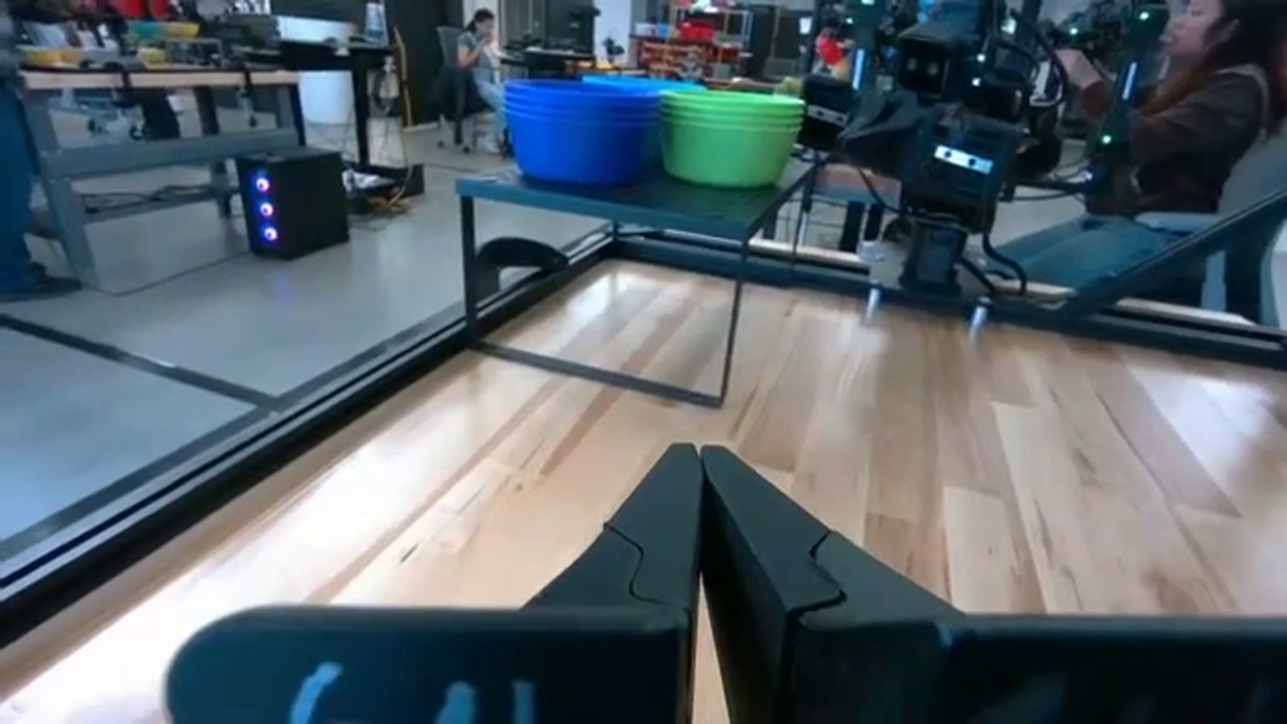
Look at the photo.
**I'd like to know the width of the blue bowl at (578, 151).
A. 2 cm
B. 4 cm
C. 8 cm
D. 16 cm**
B. 4 cm

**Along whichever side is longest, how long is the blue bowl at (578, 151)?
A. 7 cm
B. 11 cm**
B. 11 cm

